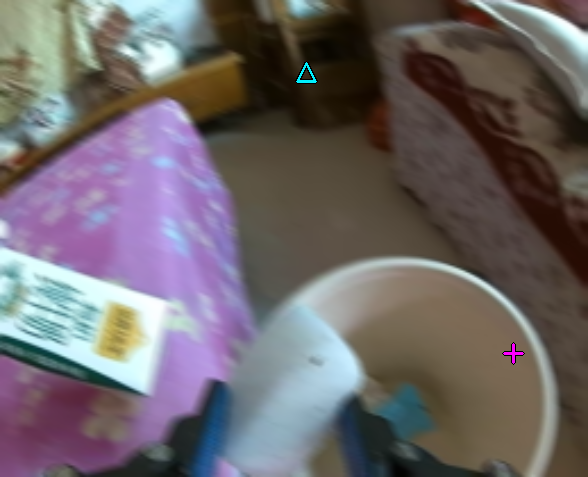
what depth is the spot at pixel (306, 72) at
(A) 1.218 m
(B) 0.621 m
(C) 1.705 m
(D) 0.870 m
A
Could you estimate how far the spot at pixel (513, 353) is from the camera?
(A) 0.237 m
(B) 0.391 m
A
